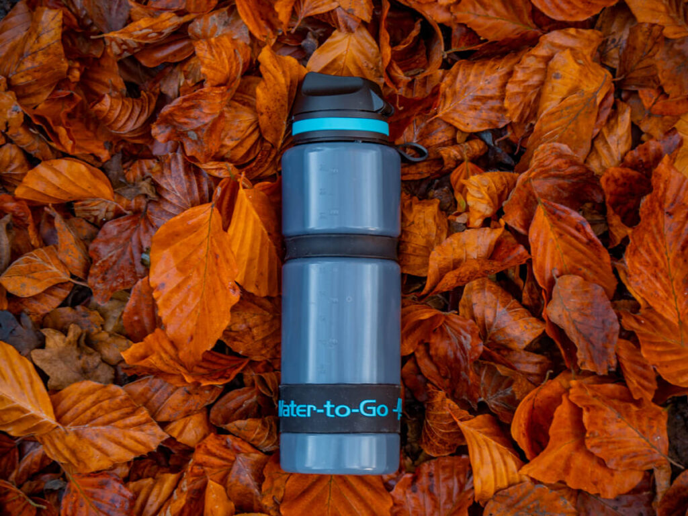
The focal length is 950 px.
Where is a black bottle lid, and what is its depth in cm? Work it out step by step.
Position in the image: (340, 110)
Edge pixels: (293, 107), (391, 113)
Span in the image = √((391 - 293)² + (113 - 107)²) = 98 px
Physical span ≈ 6.2 cm
Distance from the camera = focal length × physical span / span in the image = 950 × 6.2 / 98 = 60.1 cm
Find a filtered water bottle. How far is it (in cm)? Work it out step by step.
Position in the image: (341, 281)
Edge pixels: (341, 78), (341, 471)
Span in the image = 471 - 78 = 393 px
Physical span ≈ 25.1 cm
Distance from the camera = focal length × physical span / span in the image = 950 × 25.1 / 393 = 60.7 cm
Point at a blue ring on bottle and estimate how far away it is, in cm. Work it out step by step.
Position in the image: (340, 124)
Edge pixels: (291, 124), (389, 125)
Span in the image = √((389 - 291)² + (125 - 124)²) = 98 px
Physical span ≈ 6.2 cm
Distance from the camera = focal length × physical span / span in the image = 950 × 6.2 / 98 = 60.1 cm
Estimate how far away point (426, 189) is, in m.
0.686
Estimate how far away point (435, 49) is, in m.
0.677
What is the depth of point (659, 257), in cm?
62.9
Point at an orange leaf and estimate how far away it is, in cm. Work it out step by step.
Position in the image: (194, 279)
Edge pixels: (193, 207), (194, 362)
Span in the image = √((194 - 193)² + (362 - 207)²) = 155 px
Physical span ≈ 10.2 cm
Distance from the camera = focal length × physical span / span in the image = 950 × 10.2 / 155 = 62.5 cm
